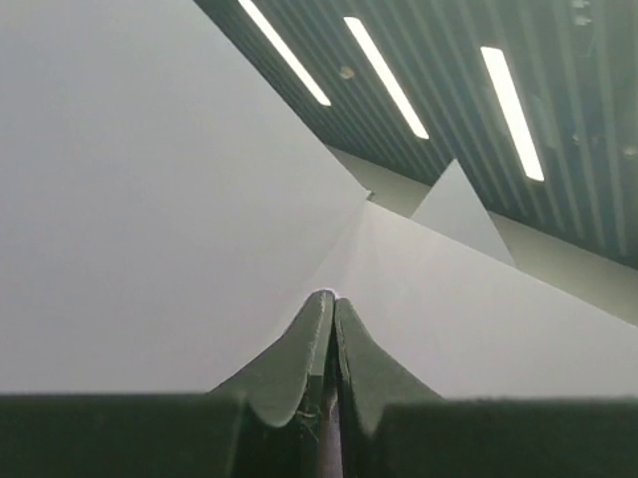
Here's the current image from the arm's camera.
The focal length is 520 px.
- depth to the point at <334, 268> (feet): 4.2
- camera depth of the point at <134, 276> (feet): 3.2
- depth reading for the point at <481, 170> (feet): 13.8
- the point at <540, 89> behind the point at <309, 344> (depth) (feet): 9.4
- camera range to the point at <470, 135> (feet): 12.7
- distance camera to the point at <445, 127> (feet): 13.1
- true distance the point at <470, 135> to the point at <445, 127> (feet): 0.7
